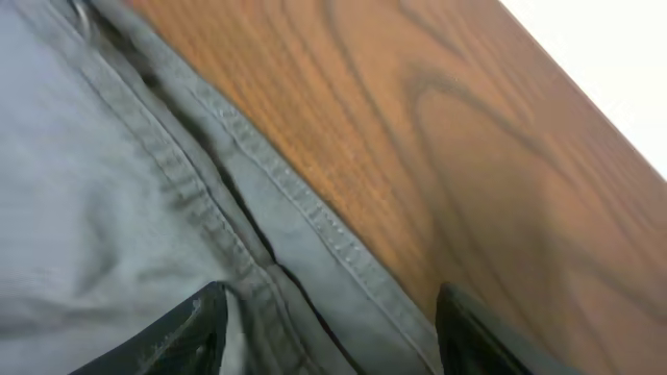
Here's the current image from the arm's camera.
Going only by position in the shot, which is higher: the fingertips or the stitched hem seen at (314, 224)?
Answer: the stitched hem seen at (314, 224)
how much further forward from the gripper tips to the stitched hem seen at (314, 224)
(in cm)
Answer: 5 centimetres
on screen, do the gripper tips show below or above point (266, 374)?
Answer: above
